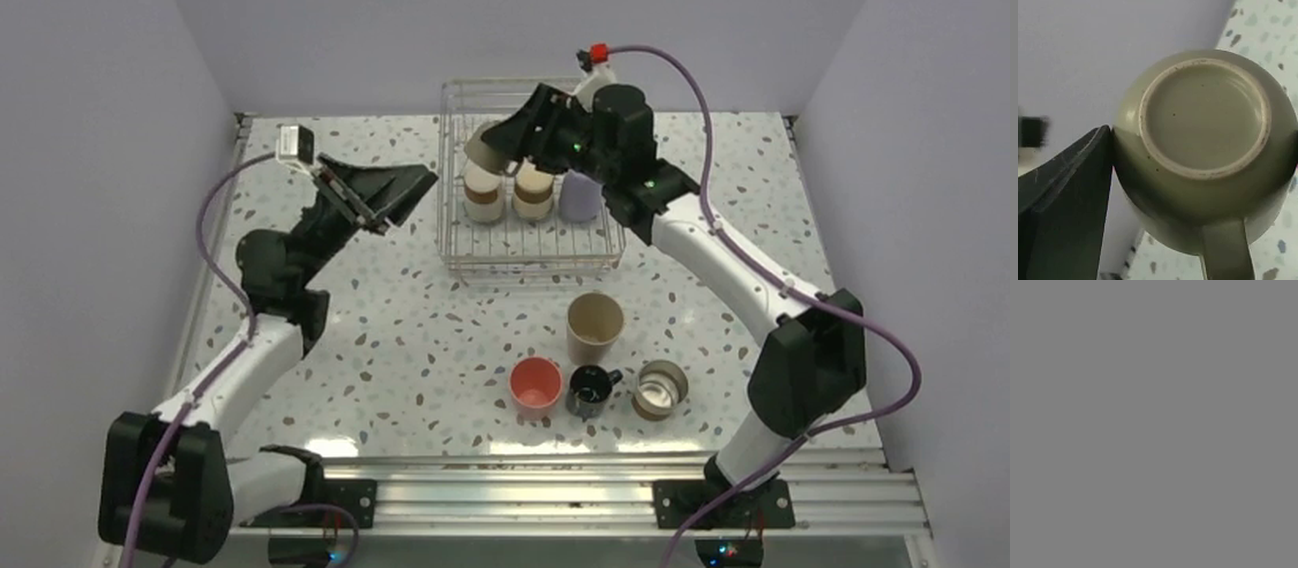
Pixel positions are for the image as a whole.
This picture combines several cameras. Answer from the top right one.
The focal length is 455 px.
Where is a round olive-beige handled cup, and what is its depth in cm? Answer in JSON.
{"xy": [1203, 119], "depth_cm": 13.4}
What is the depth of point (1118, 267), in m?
0.811
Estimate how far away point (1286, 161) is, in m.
0.135
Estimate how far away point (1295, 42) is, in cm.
61.4
